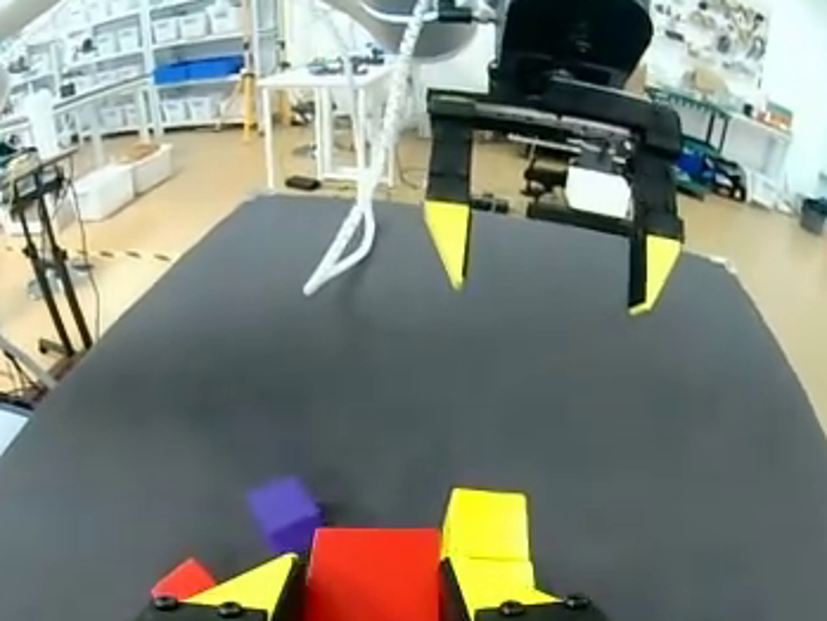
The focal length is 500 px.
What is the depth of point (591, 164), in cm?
219.5
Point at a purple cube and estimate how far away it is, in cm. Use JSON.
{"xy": [287, 513], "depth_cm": 25.1}
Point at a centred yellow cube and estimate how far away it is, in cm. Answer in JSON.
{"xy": [486, 520], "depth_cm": 18.2}
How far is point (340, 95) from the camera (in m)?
3.18
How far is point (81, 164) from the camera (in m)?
2.92
